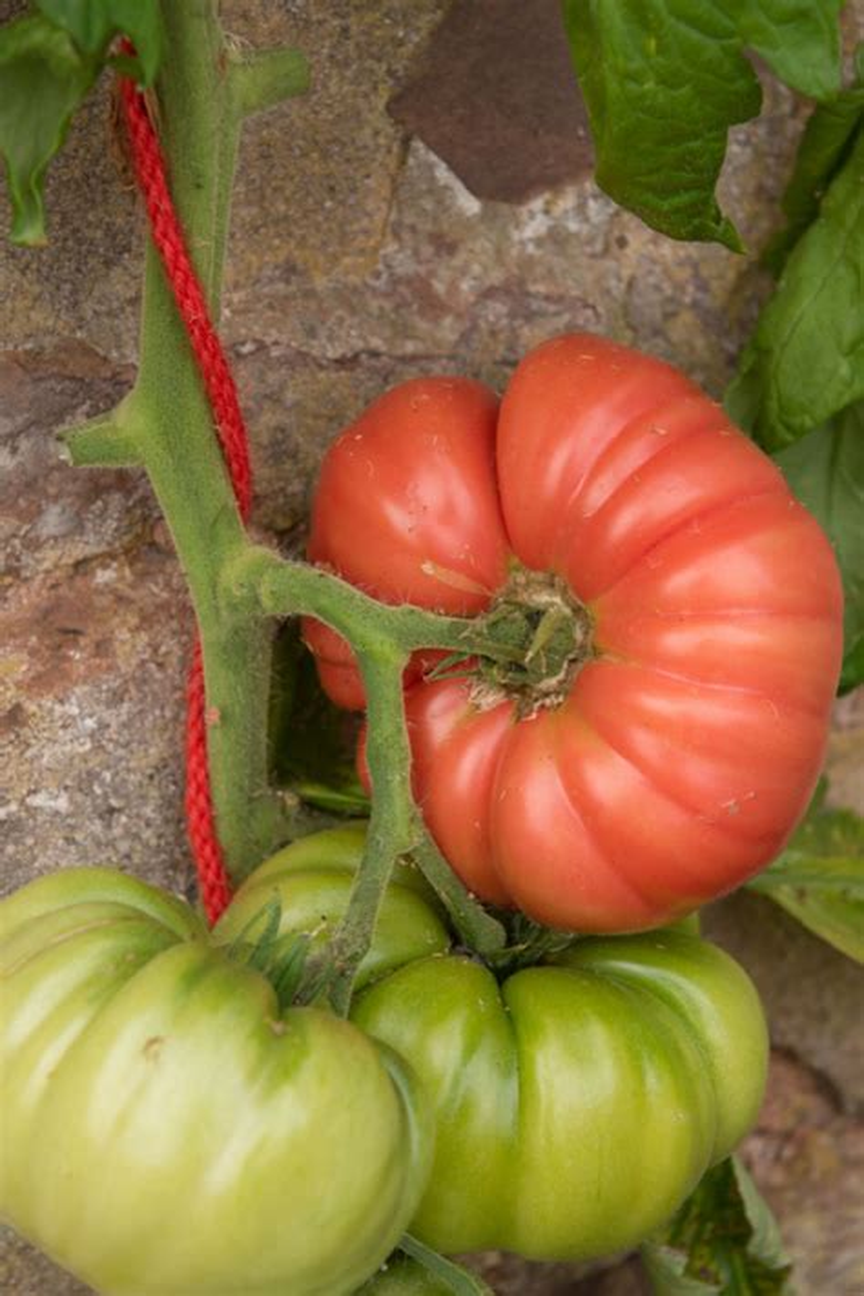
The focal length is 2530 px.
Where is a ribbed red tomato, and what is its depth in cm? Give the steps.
Position in the image: (646, 596)
Endpoints: (476, 383), (706, 897)
Apparent size = sqrt((706 - 476)**2 + (897 - 383)**2) = 563 px
Real size ~ 10.0 cm
Distance = focal length * real size / apparent size = 2530 * 10.0 / 563 = 44.9 cm
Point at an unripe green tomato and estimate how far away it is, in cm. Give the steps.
Position in the image: (544, 1063)
Endpoints: (243, 888), (713, 1162)
Apparent size = sqrt((713 - 243)**2 + (1162 - 888)**2) = 544 px
Real size ~ 9.7 cm
Distance = focal length * real size / apparent size = 2530 * 9.7 / 544 = 45.1 cm
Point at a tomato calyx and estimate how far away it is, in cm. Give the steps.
Position in the image: (533, 642)
Endpoints: (520, 715), (551, 573)
Apparent size = sqrt((551 - 520)**2 + (715 - 573)**2) = 145 px
Real size ~ 2.6 cm
Distance = focal length * real size / apparent size = 2530 * 2.6 / 145 = 45.4 cm
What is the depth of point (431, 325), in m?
0.52
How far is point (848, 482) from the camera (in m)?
0.55
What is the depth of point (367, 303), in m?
0.52
